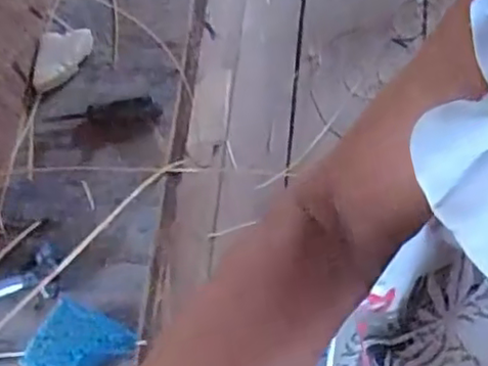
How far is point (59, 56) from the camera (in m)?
0.738
